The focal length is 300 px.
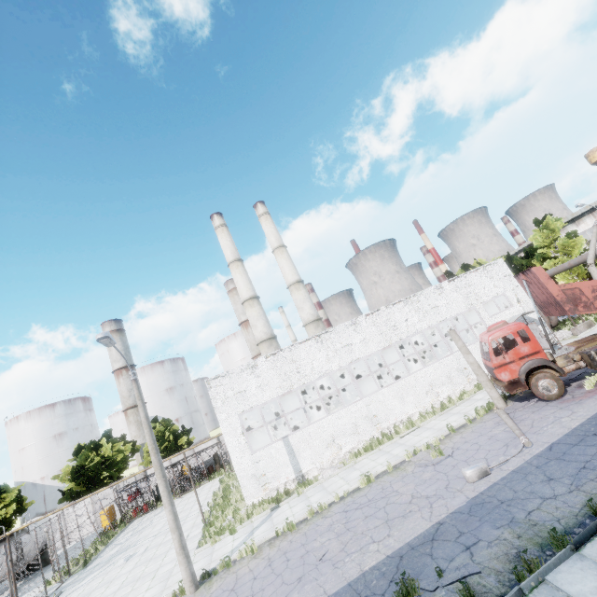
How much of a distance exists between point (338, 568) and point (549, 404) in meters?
11.7

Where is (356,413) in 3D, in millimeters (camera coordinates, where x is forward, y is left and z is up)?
(19891, -3885, -7677)

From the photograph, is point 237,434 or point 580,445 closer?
point 580,445

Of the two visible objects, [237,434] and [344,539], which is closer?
[344,539]

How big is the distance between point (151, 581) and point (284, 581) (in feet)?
28.9

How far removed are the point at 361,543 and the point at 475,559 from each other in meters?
3.78

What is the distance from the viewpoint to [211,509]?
67.3 feet

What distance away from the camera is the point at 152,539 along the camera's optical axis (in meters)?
20.3

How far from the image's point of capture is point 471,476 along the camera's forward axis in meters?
10.3

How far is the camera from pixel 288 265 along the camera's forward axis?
43906 mm

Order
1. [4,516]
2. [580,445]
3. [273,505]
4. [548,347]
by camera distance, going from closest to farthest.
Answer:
[580,445] < [273,505] < [548,347] < [4,516]

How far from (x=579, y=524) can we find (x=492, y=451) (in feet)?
16.8

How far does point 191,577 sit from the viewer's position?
1145 centimetres

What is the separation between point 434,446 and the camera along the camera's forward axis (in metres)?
13.6

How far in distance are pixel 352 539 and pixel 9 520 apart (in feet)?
145

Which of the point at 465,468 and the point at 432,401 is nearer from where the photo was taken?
the point at 465,468

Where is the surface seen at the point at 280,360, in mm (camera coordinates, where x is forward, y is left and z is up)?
(20281, 1236, -4215)

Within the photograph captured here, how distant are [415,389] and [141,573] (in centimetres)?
1900

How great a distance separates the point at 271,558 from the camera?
11281 mm

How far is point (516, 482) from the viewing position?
929cm

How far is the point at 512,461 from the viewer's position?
34.5 ft

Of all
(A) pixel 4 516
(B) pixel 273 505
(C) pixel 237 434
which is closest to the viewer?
(B) pixel 273 505

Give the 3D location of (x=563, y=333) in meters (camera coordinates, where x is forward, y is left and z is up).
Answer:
(24.47, -21.75, -2.87)
